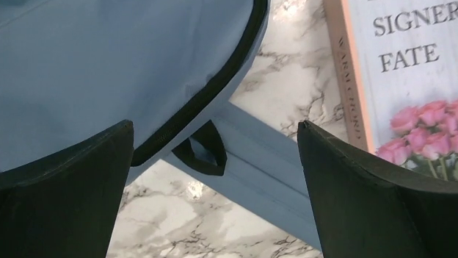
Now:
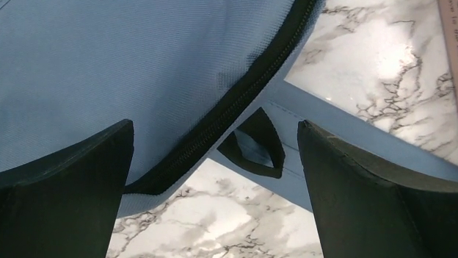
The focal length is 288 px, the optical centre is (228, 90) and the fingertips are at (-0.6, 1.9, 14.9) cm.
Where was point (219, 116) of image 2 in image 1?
[183, 115]
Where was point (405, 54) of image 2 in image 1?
[313, 89]
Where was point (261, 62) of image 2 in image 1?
[215, 80]
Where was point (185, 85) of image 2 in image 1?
[158, 95]
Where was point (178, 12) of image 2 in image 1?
[156, 44]
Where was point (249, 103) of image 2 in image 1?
[205, 107]
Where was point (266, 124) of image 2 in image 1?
[214, 133]
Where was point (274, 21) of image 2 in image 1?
[225, 54]
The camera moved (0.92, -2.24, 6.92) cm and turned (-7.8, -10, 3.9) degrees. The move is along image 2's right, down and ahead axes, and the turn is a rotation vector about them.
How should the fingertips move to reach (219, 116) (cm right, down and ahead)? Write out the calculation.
Match in image 1: (183, 115)
Lens distortion: small
With the camera's turn undone = (183, 115) rotated by (7.8, 10, -3.9) degrees = (234, 77)
Shift in y = 77 - 116 = -39 px
Pixels from centre = 77 - 90 = -13 px
Depth = (focal length * move down - pixels from centre * move ahead) / shift = (288 * (-2.24) - (-13) * 6.92) / (-39) = (-645.12 - (-89.96)) / (-39) = -555.16 / (-39) = 14.2 cm
Right of the camera = (x - centre x) * depth / focal length = (219 - 228) * 14.2 / 288 = -0.4 cm
Down from the camera = (y - centre y) * depth / focal length = (116 - 90) * 14.2 / 288 = 1.3 cm
From the fingertips = (right, down, depth) - fingertips = (-0.4, 1.3, 14.2) - (-0.6, 1.9, 14.9) = (0.2, -0.6, -0.7) cm
Between the fingers? yes
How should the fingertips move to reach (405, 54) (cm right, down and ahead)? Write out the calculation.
Match in image 1: (313, 89)
Lens distortion: small
With the camera's turn undone = (313, 89) rotated by (7.8, 10, -3.9) degrees = (371, 40)
Shift in x = 371 - 405 = -34 px
Pixels from centre = 371 - 228 = 143 px
Depth = (focal length * move right - pixels from centre * move ahead) / shift = (288 * 0.92 - 143 * 6.92) / (-34) = (264.96 - 989.56) / (-34) = -724.6 / (-34) = 21.3 cm
Right of the camera ~ 13.3 cm
Down from the camera ~ -2.7 cm
From the fingertips = (right, down, depth) - fingertips = (13.3, -2.7, 21.3) - (-0.6, 1.9, 14.9) = (13.9, -4.6, 6.4) cm
Between the fingers? no
